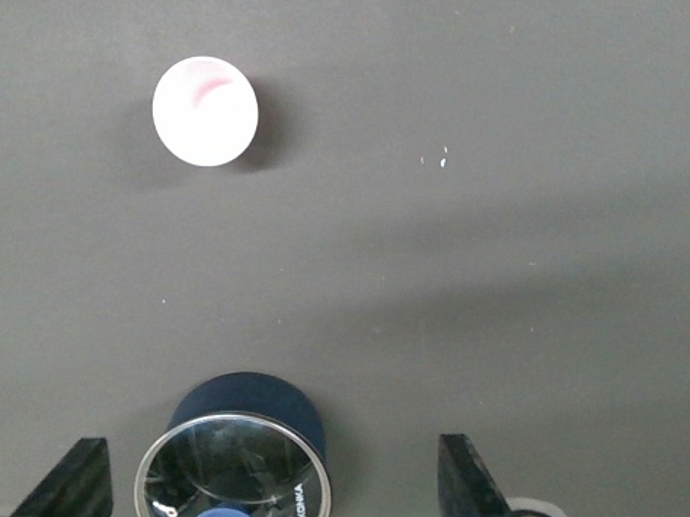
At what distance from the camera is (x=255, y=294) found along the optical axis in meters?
0.53

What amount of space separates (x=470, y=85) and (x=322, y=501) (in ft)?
1.25

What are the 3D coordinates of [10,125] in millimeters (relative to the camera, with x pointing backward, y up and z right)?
(-474, 116, -292)

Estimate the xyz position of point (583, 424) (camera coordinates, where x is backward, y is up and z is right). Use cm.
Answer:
(-58.2, -16.8, 24.0)

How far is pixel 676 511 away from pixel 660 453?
7.7 cm

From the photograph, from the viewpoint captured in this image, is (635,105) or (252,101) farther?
(635,105)

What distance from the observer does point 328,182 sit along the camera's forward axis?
50.1 cm

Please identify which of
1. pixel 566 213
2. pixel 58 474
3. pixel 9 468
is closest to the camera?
pixel 58 474

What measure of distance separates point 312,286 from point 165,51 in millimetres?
241

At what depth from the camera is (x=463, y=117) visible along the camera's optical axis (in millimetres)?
491

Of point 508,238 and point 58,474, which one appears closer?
point 58,474

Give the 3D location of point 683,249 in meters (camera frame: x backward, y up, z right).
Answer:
(-0.534, 0.008, 0.311)

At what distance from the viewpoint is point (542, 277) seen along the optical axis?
535 millimetres

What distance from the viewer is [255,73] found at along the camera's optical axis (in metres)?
0.47

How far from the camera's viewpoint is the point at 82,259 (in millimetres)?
510

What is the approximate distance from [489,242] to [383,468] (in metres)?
0.26

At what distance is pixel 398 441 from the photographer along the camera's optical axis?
0.58 metres

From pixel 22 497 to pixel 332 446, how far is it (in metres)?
0.34

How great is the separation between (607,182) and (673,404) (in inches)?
9.54

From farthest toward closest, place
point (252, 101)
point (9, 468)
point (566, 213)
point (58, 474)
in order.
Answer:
point (9, 468) > point (566, 213) > point (252, 101) > point (58, 474)

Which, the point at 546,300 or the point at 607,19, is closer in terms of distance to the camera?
the point at 607,19

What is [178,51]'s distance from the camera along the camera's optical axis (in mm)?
465

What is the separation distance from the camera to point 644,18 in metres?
0.48
